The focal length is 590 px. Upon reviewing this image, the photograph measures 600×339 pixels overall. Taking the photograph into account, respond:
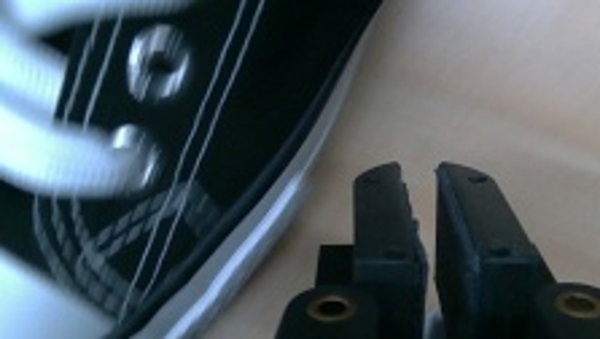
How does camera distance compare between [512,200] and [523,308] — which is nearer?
[523,308]

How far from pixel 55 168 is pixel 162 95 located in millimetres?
29

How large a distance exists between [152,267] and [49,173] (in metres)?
0.030

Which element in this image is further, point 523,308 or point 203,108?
point 203,108

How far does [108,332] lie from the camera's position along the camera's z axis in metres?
0.143

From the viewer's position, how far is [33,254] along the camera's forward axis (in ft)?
0.468

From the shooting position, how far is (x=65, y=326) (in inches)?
5.66

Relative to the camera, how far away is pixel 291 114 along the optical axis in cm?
13.8

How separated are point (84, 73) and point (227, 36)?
0.032 meters

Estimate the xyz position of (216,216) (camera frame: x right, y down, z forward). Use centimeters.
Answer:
(-1.9, 1.1, 13.9)

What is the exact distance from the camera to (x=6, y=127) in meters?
0.136

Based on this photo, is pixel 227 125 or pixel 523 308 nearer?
pixel 523 308

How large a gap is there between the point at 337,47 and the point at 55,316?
9.1 centimetres

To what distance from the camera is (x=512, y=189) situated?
0.451 feet

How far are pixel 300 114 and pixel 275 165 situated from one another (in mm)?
13

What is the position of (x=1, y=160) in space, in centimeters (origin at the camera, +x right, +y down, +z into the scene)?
(-6.6, -0.2, 13.8)

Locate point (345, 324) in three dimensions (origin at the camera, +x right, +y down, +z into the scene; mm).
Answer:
(5, 18, 67)

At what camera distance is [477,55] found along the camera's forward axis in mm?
139

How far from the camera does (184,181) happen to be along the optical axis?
0.448 ft

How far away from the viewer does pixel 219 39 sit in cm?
12.9

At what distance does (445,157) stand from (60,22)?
9.1 centimetres
